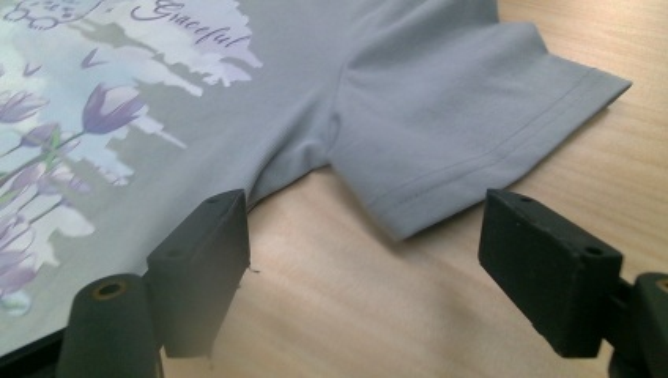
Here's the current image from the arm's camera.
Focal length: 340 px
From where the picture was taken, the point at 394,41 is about 17.5 centimetres away.
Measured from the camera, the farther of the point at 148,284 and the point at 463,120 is the point at 463,120.
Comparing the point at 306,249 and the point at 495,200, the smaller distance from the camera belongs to the point at 495,200.
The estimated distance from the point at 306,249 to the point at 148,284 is 7.2 centimetres.
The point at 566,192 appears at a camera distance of 13.9 centimetres.
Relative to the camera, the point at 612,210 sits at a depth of 13.4 centimetres.
